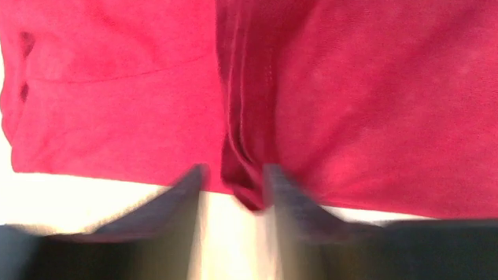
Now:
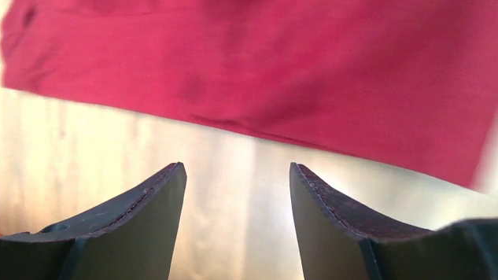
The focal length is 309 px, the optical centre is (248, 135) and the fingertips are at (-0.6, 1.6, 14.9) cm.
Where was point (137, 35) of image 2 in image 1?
[144, 98]
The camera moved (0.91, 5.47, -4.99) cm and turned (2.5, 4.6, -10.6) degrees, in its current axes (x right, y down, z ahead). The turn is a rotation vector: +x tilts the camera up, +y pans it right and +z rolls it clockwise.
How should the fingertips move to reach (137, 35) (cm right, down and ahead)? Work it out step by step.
Match in image 1: (144, 98)
Lens distortion: small
Without the rotation = (144, 98) rotated by (-2.5, -4.6, 10.6) degrees = (124, 89)
Disparity in y = 89 − 35 = 54 px
Pixels from centre = 89 − 135 = -46 px
Depth = (focal length × move down − pixels from centre × move ahead) / disparity = (309 × 5.47 − (-46) × (-4.99)) / 54 = (1690.23 − 229.54) / 54 = 1460.69 / 54 = 27.0 cm
Right of the camera = (x − centre x) × depth / focal length = (137 − 248) × 27.0 / 309 = -9.7 cm
Down from the camera = (y − centre y) × depth / focal length = (35 − 135) × 27.0 / 309 = -8.7 cm
Offset = (right, down, depth) − fingertips = (-9.7, -8.7, 27.0) − (-0.6, 1.6, 14.9) = (-9.1, -10.3, 12.1) cm
Would the fingertips close on that exact spot? no
